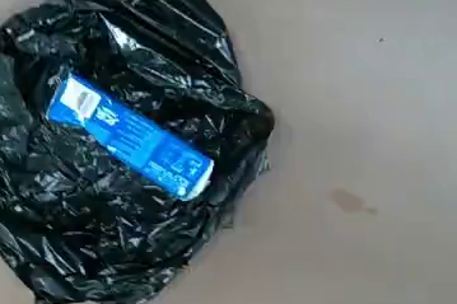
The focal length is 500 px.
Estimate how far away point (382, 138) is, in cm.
58.5
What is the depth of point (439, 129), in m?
0.582
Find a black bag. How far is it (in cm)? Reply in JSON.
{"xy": [79, 213], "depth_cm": 60.6}
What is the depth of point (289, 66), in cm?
55.3
